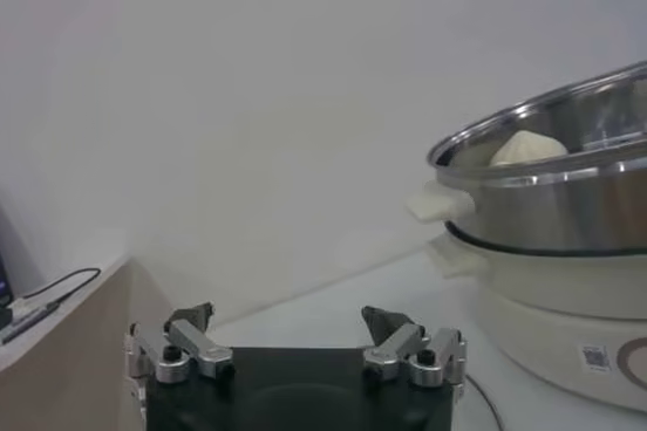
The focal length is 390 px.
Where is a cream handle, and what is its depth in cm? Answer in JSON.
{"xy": [442, 204], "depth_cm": 33.8}
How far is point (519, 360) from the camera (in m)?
0.369
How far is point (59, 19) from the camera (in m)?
0.640
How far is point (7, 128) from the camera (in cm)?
68.5
